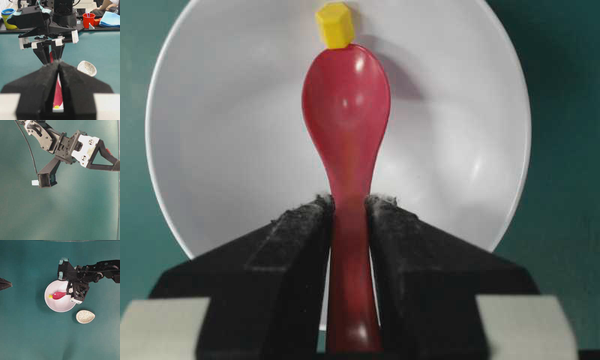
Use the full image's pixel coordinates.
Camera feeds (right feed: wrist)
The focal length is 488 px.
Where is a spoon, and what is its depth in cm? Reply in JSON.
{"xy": [346, 112], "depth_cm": 17.9}
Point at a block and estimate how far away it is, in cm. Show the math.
Location: (335, 24)
Opposite edges: (319, 28), (353, 22)
Size in the image = √((353 − 319)² + (28 − 22)²) = 35 px
Actual size ≈ 1.4 cm
Distance = focal length × actual size ÷ size in the image = 488 × 1.4 ÷ 35 = 19.5 cm
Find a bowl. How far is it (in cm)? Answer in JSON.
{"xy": [211, 150], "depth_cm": 22.1}
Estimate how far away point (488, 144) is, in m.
0.195
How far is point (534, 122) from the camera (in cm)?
23.3
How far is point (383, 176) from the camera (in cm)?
23.6
